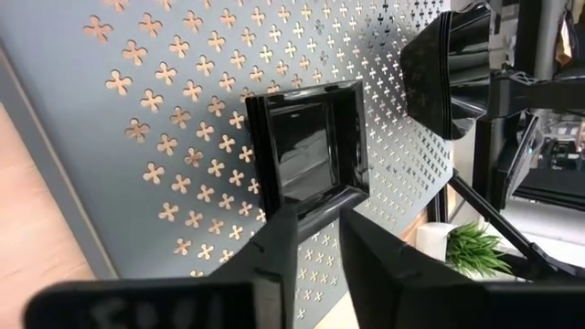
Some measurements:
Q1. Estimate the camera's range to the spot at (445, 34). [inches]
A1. 7.1

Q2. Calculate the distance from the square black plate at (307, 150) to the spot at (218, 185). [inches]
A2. 1.8

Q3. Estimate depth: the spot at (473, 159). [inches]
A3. 34.4

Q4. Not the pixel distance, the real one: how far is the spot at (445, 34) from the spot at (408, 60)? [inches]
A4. 1.4

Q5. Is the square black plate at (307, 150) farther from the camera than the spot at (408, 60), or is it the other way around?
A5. spot at (408, 60)

